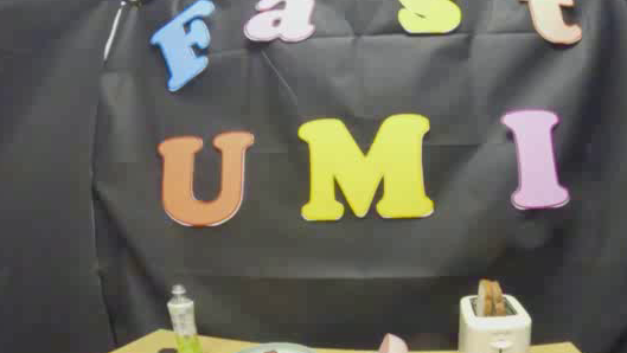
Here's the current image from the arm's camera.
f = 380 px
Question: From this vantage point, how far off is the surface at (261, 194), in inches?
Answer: That's 40.1 in.

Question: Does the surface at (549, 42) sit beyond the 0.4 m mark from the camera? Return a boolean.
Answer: True

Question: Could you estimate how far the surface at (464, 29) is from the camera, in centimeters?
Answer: It's about 94.6 cm away.

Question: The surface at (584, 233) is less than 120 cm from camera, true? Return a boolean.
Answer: True

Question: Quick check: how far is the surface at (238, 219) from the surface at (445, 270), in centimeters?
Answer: I'd say 56.4 cm.

